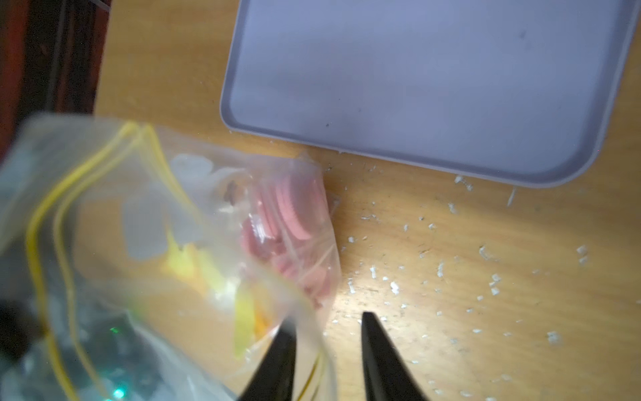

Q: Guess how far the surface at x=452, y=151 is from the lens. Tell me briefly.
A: Maybe 204 millimetres.
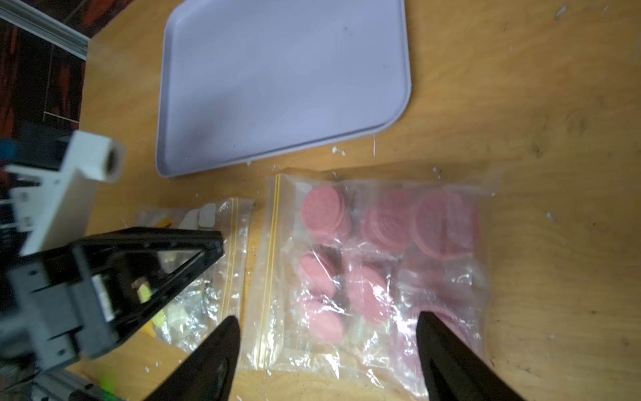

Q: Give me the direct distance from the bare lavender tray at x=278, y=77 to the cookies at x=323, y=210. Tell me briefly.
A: Just about 173 millimetres.
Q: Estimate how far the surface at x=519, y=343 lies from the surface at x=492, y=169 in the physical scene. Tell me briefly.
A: roughly 114 millimetres
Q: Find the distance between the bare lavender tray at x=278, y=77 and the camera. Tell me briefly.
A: Looks like 270 millimetres.
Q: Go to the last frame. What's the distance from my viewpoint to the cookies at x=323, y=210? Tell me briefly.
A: Roughly 198 millimetres.
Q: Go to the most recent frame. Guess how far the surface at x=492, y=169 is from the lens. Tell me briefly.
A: 169 millimetres from the camera.
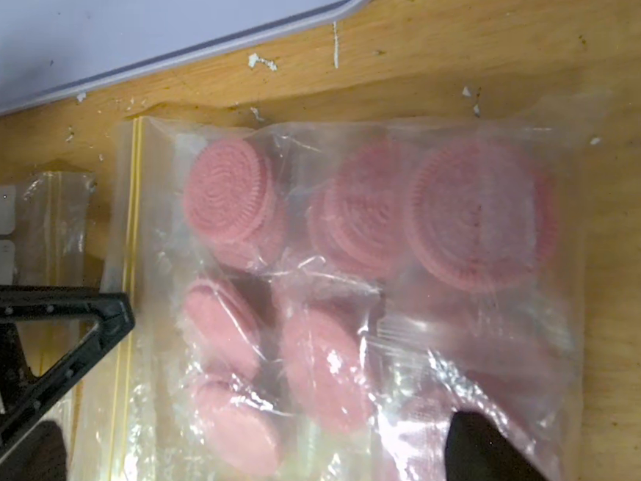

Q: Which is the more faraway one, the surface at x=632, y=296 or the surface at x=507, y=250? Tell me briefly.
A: Probably the surface at x=632, y=296.
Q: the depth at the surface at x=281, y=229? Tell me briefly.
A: Looks like 186 millimetres.
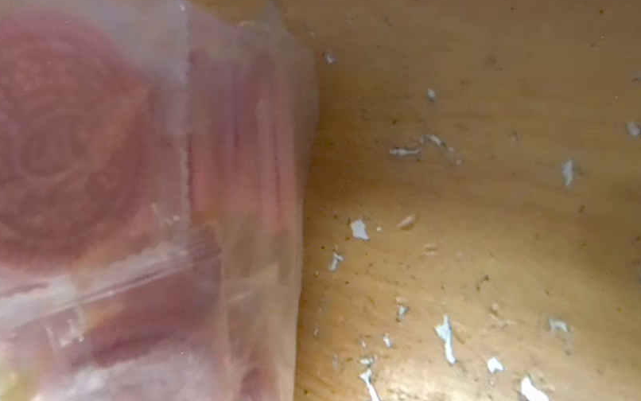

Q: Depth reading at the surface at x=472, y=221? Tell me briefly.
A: Roughly 160 millimetres from the viewpoint.
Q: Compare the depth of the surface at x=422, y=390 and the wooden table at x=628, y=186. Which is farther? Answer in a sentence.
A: It would be the surface at x=422, y=390.
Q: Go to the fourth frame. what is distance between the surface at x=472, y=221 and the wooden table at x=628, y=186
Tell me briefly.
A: approx 35 millimetres
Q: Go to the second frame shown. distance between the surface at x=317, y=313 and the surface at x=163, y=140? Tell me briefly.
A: About 353 millimetres, straight-line.
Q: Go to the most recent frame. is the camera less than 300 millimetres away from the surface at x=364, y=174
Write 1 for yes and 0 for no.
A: 1
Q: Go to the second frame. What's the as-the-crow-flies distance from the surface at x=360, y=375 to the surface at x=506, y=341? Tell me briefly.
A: Estimated: 115 millimetres.
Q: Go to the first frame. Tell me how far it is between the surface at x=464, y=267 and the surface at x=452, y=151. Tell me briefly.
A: approx 97 millimetres
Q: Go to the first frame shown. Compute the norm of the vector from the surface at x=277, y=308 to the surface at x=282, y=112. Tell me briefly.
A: approx 215 millimetres
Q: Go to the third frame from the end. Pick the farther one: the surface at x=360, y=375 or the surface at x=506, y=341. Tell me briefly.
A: The surface at x=360, y=375.
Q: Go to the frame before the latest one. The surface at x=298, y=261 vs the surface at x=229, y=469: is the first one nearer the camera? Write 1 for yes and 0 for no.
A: 1
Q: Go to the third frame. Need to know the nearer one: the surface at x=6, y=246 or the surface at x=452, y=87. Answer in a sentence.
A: The surface at x=452, y=87 is the nearer one.
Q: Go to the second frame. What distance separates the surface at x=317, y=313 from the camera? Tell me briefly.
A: Somewhere near 199 millimetres.
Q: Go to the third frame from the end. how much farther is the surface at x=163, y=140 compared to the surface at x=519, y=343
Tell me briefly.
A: Around 211 millimetres deeper.
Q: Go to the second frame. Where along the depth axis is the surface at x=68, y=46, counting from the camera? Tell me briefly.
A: Around 596 millimetres.
